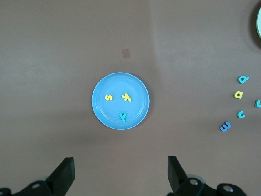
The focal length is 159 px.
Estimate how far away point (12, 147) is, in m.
0.59
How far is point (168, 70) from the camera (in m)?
0.55
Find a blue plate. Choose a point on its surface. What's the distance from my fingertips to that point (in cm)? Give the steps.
Where the fingertips would meet: pixel (121, 159), depth ≈ 16.4 cm
Blue plate: pixel (100, 112), depth ≈ 55.7 cm
Forward = object depth - fingertip depth = 55.7 - 16.4 = 39.3 cm
Right of the fingertips ≈ -10.1 cm
Down from the fingertips ≈ -1.9 cm
Total distance = √(forward² + right² + down²) = √(39.3² + (-10.1)² + (-1.9)²) = 40.6 cm
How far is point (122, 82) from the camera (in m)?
0.55
